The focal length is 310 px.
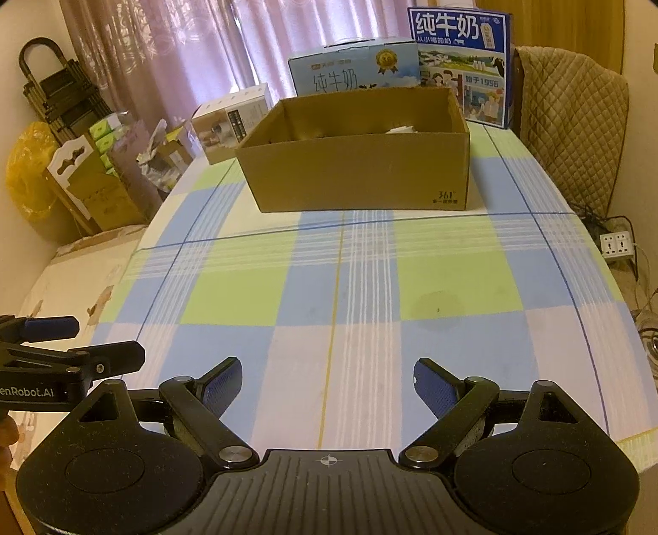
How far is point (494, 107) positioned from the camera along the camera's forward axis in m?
0.56

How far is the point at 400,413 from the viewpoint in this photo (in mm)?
262

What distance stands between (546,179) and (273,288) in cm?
49.8

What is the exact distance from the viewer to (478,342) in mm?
294

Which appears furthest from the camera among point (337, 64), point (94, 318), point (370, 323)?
point (94, 318)

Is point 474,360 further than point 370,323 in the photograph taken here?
No

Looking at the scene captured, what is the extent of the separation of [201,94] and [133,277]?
1.38 meters

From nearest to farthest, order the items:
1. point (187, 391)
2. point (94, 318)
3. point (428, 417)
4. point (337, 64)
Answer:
point (187, 391)
point (428, 417)
point (337, 64)
point (94, 318)

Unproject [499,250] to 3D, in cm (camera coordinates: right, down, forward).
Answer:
(22.2, -2.5, 37.3)

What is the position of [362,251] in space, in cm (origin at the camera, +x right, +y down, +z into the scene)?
(4.4, -2.2, 42.1)

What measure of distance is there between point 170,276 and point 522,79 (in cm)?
86.2

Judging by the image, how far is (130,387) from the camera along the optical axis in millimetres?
329

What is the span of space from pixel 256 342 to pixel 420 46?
2.234ft

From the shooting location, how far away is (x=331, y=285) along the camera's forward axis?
39.0cm

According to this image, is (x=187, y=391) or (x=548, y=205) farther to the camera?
(x=548, y=205)

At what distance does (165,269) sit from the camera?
1.574ft

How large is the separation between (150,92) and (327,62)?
142.7 centimetres

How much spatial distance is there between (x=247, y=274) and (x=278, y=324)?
0.344 ft

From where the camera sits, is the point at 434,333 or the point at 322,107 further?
the point at 322,107

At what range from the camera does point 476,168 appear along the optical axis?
502mm

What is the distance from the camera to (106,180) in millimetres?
1008

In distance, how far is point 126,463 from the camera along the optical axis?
0.04 meters

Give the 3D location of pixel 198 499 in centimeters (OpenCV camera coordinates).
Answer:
(-2.3, 4.0, 4.0)
